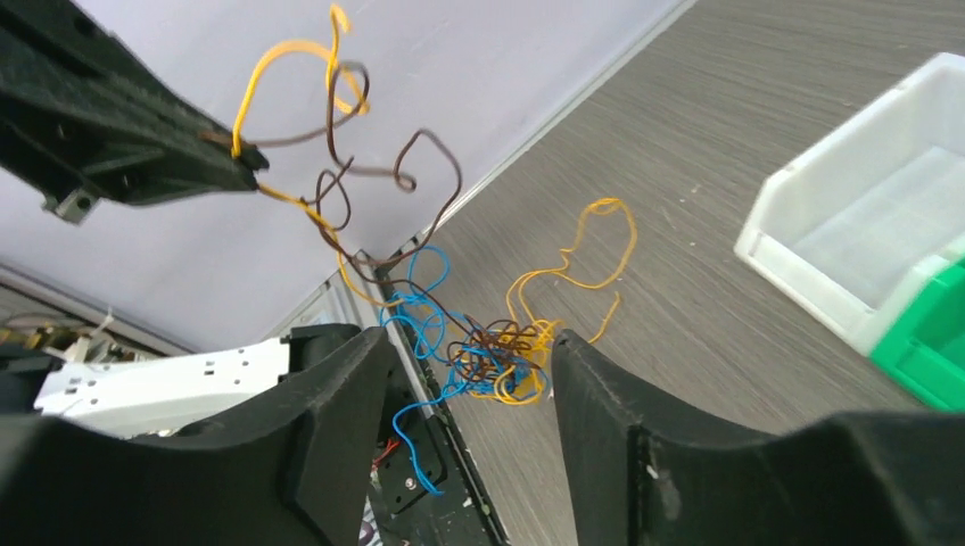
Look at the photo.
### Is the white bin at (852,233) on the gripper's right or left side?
Right

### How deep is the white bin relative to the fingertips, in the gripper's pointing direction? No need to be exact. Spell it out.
One hundred eighty-seven millimetres

